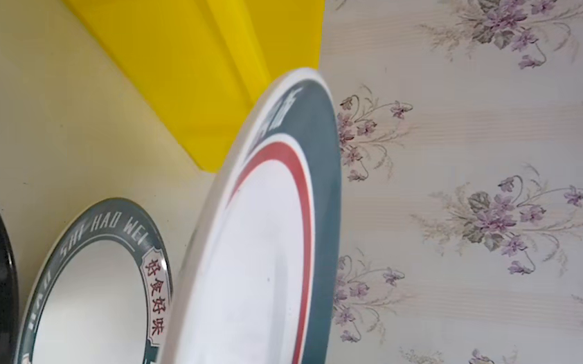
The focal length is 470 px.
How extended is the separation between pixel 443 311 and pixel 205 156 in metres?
0.413

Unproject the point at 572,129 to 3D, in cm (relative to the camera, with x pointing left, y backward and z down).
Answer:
(-31.1, -68.6, -5.0)

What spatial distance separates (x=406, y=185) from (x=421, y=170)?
0.025 metres

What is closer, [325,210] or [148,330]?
[325,210]

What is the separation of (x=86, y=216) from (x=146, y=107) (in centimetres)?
12.6

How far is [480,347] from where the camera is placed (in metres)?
0.668

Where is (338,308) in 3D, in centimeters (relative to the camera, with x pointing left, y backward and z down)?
(-6.0, -69.7, 17.0)

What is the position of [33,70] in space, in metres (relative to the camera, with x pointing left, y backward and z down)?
(0.132, -0.223, -0.056)

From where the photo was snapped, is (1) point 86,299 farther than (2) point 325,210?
Yes

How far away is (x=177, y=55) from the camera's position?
28.3 centimetres

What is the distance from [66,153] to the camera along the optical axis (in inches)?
9.82

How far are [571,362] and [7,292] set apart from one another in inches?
26.21

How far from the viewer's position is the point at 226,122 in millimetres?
353

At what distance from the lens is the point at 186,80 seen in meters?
0.309

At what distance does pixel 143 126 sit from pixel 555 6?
0.561 meters

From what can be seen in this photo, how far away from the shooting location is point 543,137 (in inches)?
27.16

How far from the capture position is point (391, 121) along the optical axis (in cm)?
71.8

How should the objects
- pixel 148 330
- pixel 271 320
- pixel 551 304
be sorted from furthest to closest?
pixel 551 304, pixel 148 330, pixel 271 320

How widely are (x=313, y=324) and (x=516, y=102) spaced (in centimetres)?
55.2

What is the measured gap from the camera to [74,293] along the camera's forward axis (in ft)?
0.807

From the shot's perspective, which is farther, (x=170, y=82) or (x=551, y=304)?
(x=551, y=304)

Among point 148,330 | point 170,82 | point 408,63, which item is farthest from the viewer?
point 408,63

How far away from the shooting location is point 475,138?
70.1 centimetres
